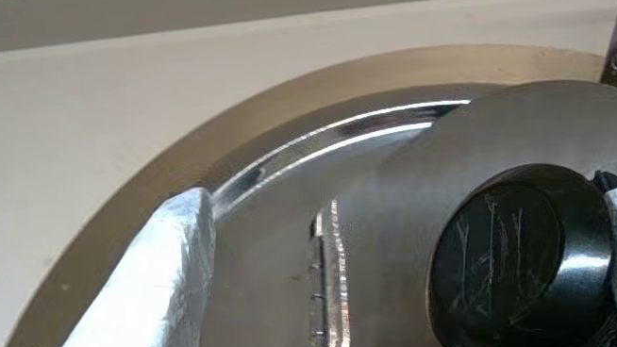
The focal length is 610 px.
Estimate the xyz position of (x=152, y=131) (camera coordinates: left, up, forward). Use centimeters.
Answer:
(6.3, 1.7, 25.6)

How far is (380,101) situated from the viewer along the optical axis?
0.236m

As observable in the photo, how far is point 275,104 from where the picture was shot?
0.246 meters

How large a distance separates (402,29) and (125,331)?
0.705ft

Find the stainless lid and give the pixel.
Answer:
(332, 288)

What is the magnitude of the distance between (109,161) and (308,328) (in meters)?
0.115

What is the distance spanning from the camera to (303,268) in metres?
0.198

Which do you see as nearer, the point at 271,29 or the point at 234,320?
the point at 234,320

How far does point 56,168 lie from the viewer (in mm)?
251

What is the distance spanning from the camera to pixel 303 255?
20.1 centimetres

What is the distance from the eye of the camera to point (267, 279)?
0.650 ft

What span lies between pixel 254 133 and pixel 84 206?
70 millimetres

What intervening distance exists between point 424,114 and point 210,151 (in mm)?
82

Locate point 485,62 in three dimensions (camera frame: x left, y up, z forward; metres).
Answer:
(-0.070, 0.044, 0.240)

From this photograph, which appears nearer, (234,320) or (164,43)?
(234,320)

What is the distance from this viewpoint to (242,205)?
0.220 metres

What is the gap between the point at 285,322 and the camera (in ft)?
0.613
